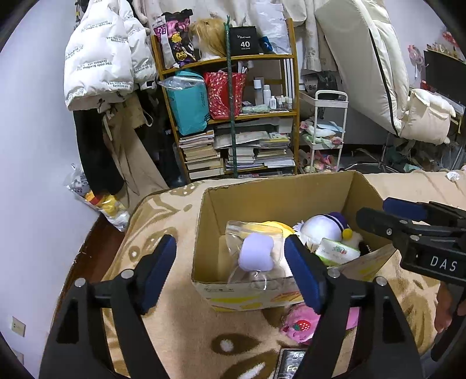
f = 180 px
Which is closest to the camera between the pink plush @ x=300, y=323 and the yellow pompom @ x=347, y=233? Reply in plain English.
The pink plush is closer.
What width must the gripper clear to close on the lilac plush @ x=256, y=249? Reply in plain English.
That'd be about 2.7 cm.
